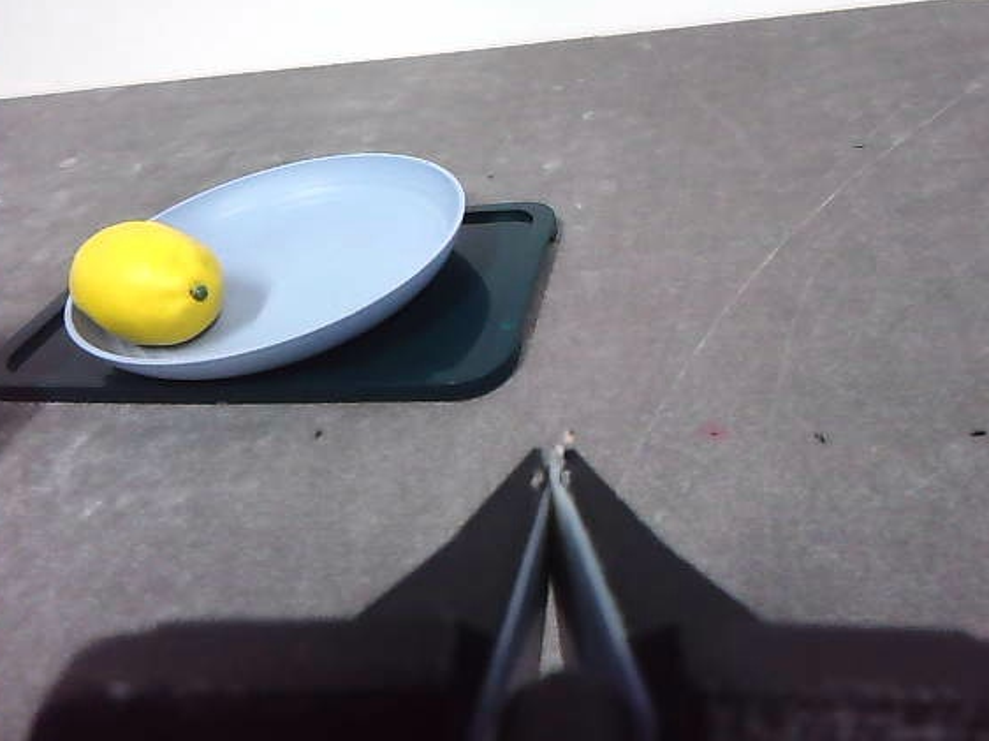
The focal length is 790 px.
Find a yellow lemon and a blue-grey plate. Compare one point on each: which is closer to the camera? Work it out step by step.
Yellow lemon: pixel (145, 282), depth ≈ 35.2 cm
Blue-grey plate: pixel (329, 240), depth ≈ 44.6 cm
Compare the depths: 35.2 < 44.6
Answer: yellow lemon
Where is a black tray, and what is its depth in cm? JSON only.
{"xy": [477, 328], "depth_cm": 36.6}
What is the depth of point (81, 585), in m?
0.279
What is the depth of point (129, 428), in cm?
34.9
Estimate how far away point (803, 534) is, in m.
0.255
